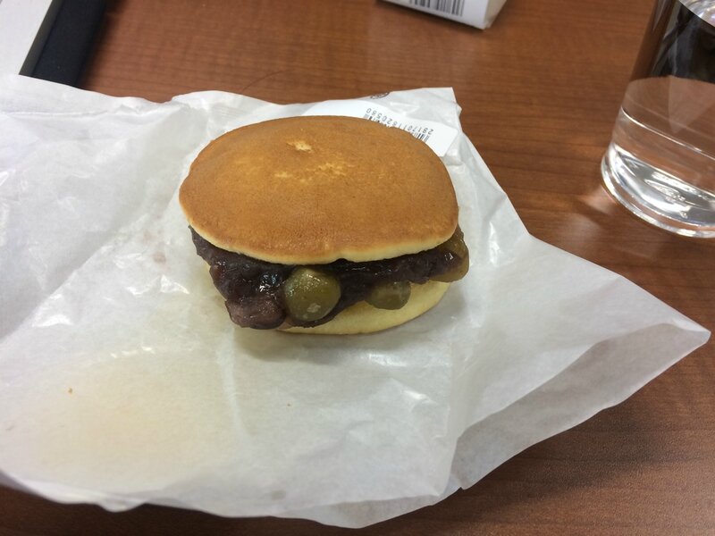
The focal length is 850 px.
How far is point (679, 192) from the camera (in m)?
0.329
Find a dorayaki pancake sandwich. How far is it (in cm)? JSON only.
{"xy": [323, 223], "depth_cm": 25.9}
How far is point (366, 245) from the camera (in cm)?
25.6
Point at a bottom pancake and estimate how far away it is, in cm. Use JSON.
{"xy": [378, 316], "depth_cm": 27.8}
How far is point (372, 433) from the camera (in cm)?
25.1
